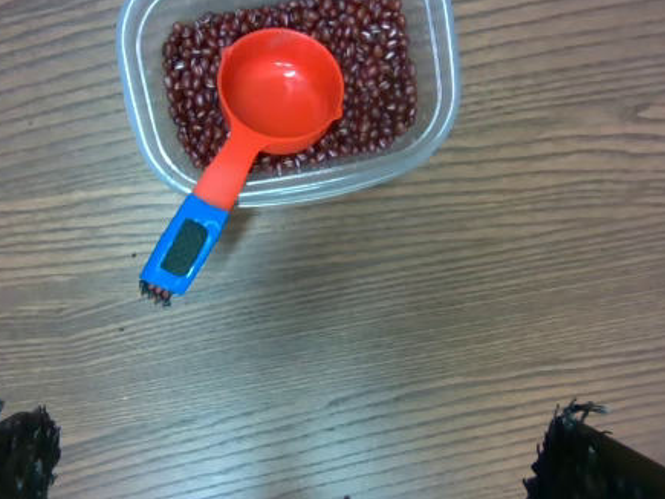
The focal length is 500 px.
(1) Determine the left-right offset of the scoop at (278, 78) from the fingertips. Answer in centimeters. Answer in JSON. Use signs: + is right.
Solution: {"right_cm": -1.5}
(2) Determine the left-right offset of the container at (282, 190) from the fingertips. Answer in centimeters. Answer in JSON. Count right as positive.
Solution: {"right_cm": -1.1}
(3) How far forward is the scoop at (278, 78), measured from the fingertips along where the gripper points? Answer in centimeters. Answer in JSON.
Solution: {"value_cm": 21.4}
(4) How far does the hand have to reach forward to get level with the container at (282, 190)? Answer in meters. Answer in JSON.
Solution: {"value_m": 0.165}
